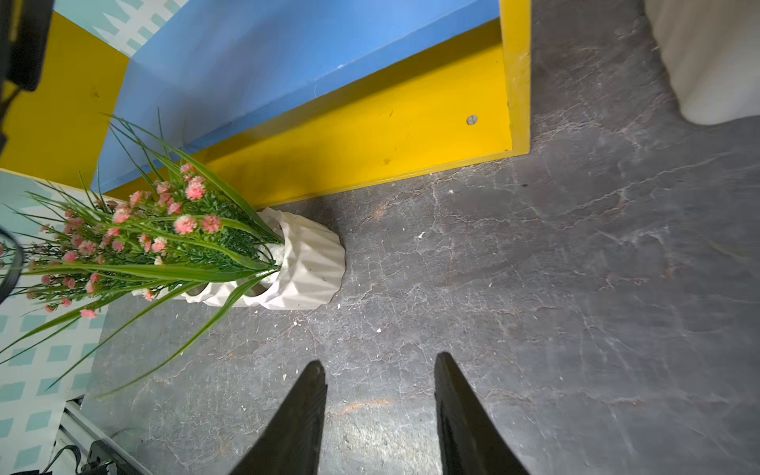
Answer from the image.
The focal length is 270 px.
The gap from the gripper tips to the white ribbed pot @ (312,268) is around 165 mm.
